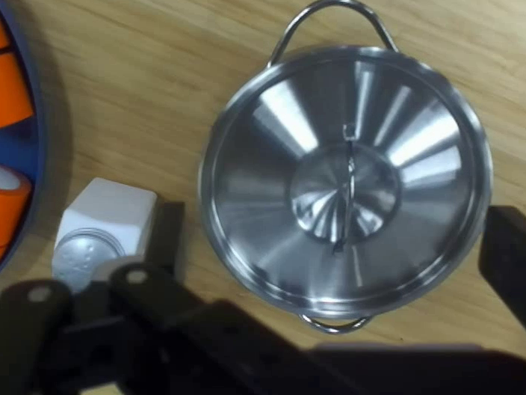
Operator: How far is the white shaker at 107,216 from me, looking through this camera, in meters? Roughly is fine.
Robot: 0.24 meters
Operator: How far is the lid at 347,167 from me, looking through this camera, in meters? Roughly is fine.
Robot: 0.22 meters
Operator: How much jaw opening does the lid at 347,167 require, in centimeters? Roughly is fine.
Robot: 12 centimeters
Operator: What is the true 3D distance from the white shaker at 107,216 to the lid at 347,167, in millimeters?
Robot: 106 millimeters
